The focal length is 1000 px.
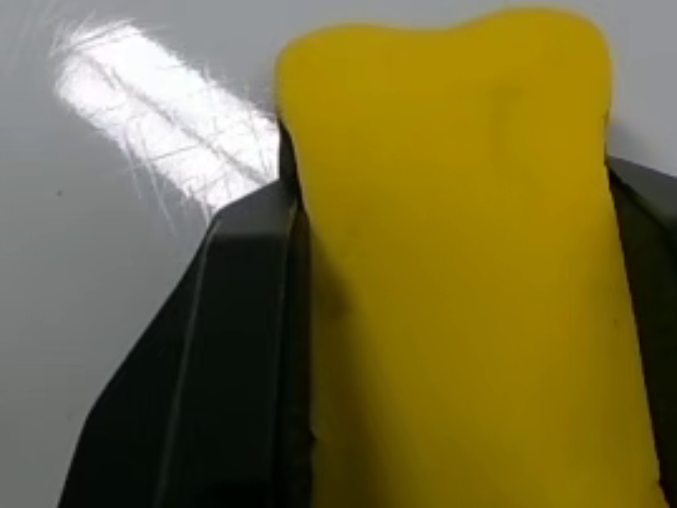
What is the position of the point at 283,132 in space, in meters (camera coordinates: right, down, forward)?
(-0.006, -0.012, 0.100)

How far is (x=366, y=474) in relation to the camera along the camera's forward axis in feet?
0.28

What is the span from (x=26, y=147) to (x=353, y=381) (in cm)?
5.3

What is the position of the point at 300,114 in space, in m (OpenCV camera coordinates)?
(-0.004, -0.014, 0.098)

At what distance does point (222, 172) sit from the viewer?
114 millimetres

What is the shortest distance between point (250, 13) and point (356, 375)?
0.171 ft

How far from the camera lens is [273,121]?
115 millimetres

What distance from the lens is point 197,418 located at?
0.220 feet

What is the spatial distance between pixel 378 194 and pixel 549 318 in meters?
0.02

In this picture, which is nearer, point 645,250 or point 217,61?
point 645,250

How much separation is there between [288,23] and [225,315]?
5.5 centimetres

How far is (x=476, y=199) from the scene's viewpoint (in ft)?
0.30

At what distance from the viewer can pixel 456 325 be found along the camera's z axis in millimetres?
87

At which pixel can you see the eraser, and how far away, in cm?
(469, 343), 8.6 cm

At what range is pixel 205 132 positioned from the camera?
0.378 ft

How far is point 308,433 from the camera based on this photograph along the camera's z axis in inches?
3.11
